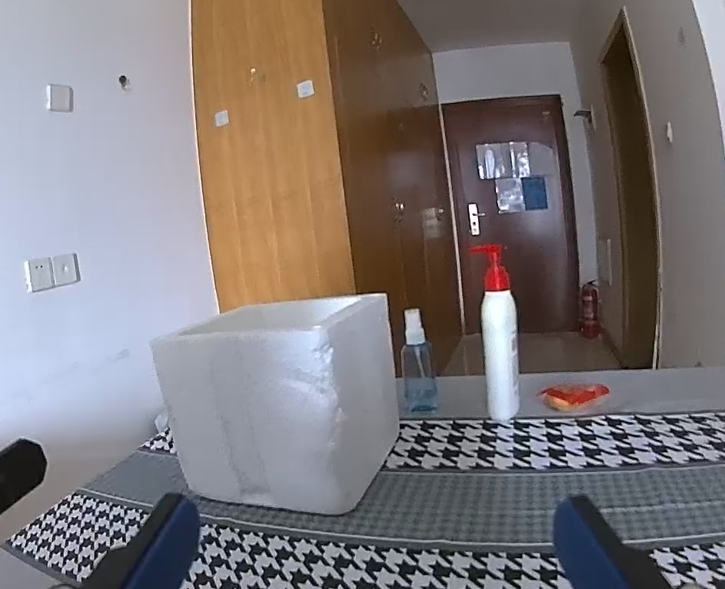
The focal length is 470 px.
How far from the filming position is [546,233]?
12.322ft

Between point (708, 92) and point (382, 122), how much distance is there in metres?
1.446

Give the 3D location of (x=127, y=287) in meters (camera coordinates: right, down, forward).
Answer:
(-0.758, -0.045, 1.394)

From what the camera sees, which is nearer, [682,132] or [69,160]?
[69,160]

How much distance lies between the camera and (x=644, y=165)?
2.431 m

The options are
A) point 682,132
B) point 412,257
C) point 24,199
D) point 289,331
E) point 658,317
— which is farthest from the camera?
point 412,257

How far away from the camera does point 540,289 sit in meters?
3.829

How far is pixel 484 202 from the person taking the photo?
3889mm

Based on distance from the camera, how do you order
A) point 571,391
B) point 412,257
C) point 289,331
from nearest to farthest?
point 289,331
point 571,391
point 412,257

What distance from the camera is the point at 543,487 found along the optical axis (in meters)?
0.361

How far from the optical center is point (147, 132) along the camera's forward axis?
1.506 m

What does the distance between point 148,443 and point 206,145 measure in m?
1.472

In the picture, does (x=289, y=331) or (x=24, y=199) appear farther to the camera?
(x=24, y=199)

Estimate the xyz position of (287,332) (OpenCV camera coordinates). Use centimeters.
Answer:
(-5.6, 2.8, 34.9)

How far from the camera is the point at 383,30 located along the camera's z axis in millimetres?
2319

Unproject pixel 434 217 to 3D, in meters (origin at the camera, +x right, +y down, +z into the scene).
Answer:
(0.498, -0.546, 3.243)

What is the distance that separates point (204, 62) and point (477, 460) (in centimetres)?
187.0

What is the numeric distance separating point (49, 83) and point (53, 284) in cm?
61.8

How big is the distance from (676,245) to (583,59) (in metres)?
2.215

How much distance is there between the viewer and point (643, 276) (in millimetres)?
2551

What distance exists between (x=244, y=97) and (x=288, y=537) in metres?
1.700

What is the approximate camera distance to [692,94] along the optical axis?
1.247 metres

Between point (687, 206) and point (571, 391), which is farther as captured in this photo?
point (687, 206)
